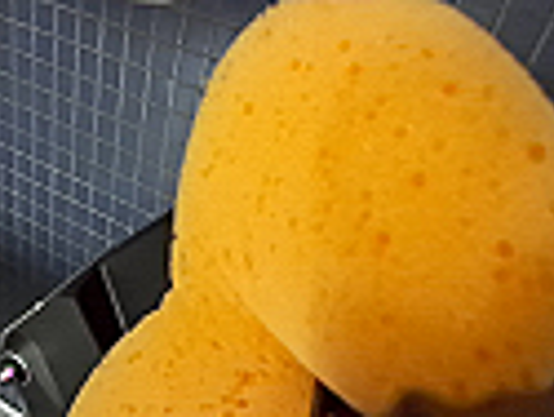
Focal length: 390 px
Need depth of point x=179, y=73 from the camera.
A. 625 millimeters B. 1160 millimeters
Answer: A
Looking at this photo, what's the depth of point x=139, y=201?
A. 1084 millimeters B. 755 millimeters
Answer: B
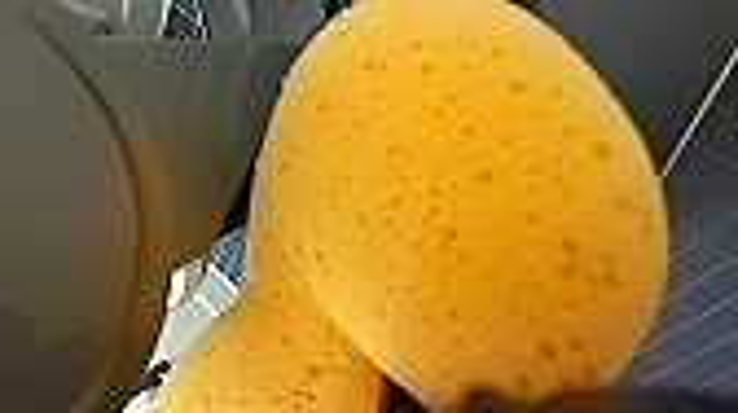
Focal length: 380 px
Need depth of the floor seen at x=705, y=318 from the camera.
A. 316 millimeters B. 568 millimeters
Answer: B
Looking at this photo, what's the depth of point x=129, y=371?
A. 249 millimeters B. 89 millimeters C. 149 millimeters
Answer: B
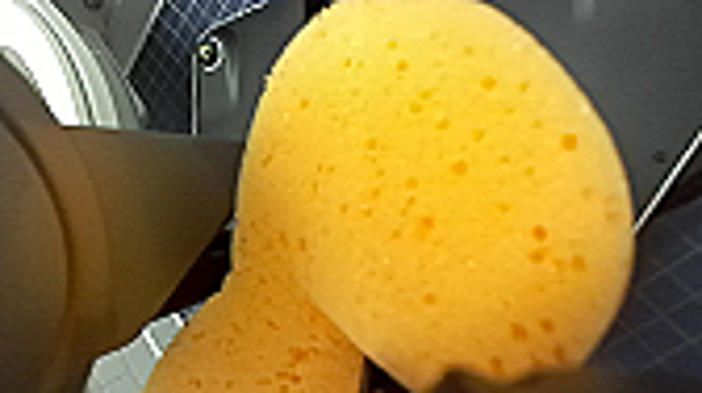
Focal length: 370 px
Need depth of point x=215, y=77 from the camera.
A. 590 millimeters B. 1223 millimeters
Answer: A
Looking at this photo, what's the depth of point x=645, y=186?
A. 168 millimeters B. 648 millimeters C. 330 millimeters
Answer: C
